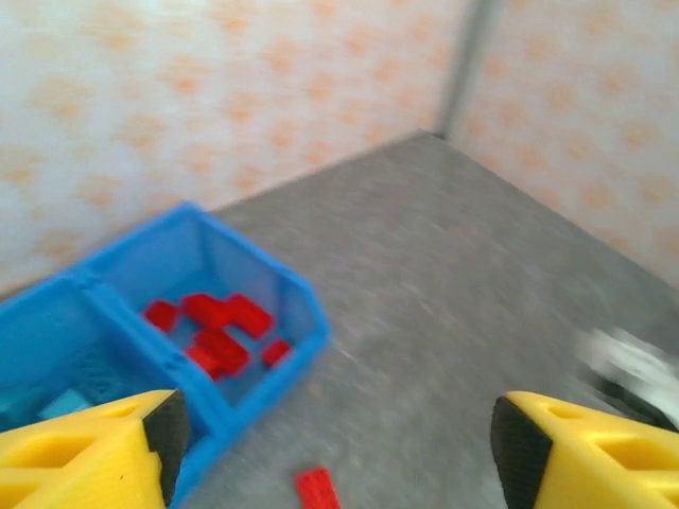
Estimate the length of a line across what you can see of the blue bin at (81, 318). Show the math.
Real span ≈ 24.3 cm
Edge pixels: (67, 271), (237, 434)
Apparent span = √((237 - 67)² + (434 - 271)²) = 236 px
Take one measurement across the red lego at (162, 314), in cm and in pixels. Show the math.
Real span ≈ 4.0 cm
Edge pixels: (149, 305), (175, 323)
Apparent span = √((175 - 149)² + (323 - 305)²) = 32 px
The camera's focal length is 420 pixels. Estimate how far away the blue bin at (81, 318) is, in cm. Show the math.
Depth = focal length × real span / apparent span = 420 × 24.3 / 236 = 43.2 cm
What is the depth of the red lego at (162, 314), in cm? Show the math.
Depth = focal length × real span / apparent span = 420 × 4.0 / 32 = 52.5 cm
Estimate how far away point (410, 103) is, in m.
0.834
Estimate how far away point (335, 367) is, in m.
0.506
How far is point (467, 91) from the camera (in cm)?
86.5
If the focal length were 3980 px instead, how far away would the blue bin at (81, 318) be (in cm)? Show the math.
Depth = focal length × real span / apparent span = 3980 × 24.3 / 236 = 409.8 cm
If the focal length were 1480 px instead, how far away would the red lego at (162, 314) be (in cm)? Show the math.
Depth = focal length × real span / apparent span = 1480 × 4.0 / 32 = 185.0 cm
